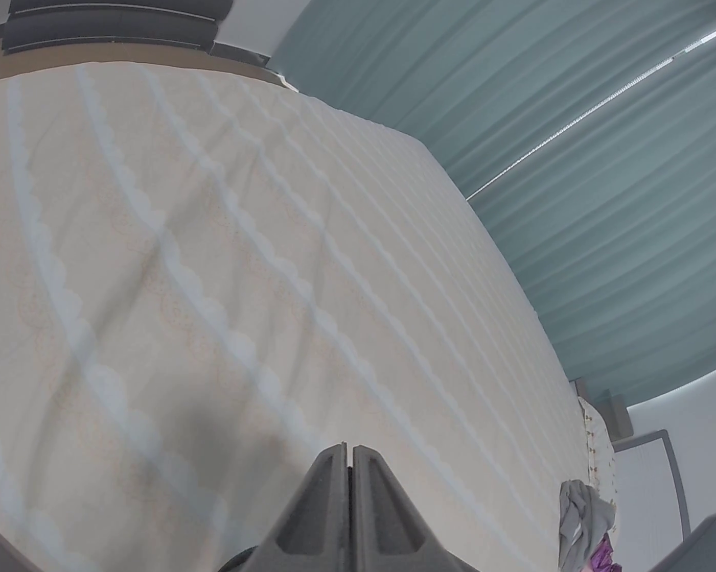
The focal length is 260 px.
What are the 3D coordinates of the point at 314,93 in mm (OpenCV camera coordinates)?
(-279, -1283, 1564)

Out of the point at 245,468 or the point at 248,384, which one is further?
the point at 248,384

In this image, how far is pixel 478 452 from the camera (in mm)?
279

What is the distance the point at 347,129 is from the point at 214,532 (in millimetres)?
647

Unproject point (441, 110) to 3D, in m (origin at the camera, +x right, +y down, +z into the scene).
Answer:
(0.434, -0.924, 1.237)

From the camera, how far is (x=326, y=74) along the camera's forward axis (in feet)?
4.823

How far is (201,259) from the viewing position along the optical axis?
0.574 ft

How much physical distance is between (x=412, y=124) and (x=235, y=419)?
5.178 ft

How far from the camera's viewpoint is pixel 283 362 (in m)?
0.177

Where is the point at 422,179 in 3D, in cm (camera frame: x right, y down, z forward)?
(18.4, -30.6, 73.5)

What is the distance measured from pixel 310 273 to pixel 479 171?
1343mm

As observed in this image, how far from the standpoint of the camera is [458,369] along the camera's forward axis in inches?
13.26

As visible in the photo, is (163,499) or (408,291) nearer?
(163,499)

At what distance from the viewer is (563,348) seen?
133.5cm

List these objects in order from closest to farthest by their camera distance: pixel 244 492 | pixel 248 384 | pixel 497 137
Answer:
1. pixel 244 492
2. pixel 248 384
3. pixel 497 137

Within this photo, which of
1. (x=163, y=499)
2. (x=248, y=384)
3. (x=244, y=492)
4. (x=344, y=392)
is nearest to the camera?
(x=163, y=499)

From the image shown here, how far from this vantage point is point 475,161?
4.105 feet

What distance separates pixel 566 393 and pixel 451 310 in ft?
3.165

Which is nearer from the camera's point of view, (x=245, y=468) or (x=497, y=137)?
(x=245, y=468)

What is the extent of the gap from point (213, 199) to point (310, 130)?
274 millimetres

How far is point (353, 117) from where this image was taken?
63.9cm

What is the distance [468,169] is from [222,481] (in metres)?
1.511

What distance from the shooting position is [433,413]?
0.847 feet
